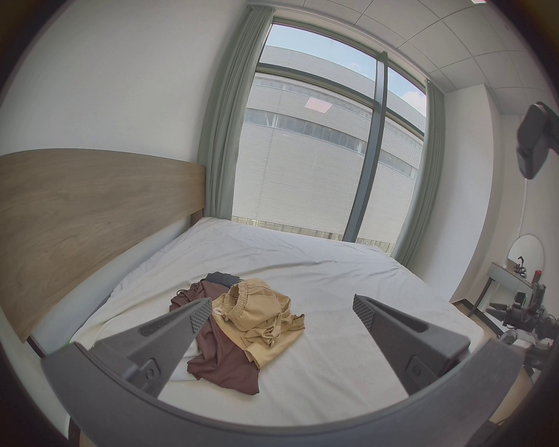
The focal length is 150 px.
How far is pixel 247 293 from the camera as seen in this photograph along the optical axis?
41.3 centimetres

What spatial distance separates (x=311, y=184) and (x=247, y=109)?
39.25 inches

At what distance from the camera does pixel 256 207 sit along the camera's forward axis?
1513 mm

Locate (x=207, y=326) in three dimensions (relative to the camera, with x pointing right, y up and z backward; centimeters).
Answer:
(-19.3, -27.8, -33.8)

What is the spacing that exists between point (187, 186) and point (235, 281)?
30.90 inches

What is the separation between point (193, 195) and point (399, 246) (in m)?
2.308

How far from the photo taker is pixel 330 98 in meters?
1.278

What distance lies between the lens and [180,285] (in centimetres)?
50.0

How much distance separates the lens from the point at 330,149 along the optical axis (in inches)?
56.71

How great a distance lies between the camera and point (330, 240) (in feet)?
4.865

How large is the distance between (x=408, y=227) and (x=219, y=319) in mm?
2125

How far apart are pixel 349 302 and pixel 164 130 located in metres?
1.331

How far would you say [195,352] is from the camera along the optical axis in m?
0.271

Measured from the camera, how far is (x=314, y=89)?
1.237 metres

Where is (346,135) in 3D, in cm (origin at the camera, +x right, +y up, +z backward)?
(73.0, 95.5, -141.4)

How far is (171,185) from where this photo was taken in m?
0.763

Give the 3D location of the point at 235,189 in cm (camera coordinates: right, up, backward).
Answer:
(-42.9, 34.3, -143.7)

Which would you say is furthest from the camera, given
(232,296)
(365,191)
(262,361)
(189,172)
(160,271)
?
(365,191)

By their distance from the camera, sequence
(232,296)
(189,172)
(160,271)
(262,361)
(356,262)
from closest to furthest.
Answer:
1. (262,361)
2. (232,296)
3. (160,271)
4. (189,172)
5. (356,262)

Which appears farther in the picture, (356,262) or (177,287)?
(356,262)

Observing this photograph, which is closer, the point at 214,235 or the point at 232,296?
the point at 232,296

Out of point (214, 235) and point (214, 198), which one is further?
point (214, 198)

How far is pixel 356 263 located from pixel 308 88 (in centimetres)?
174.5
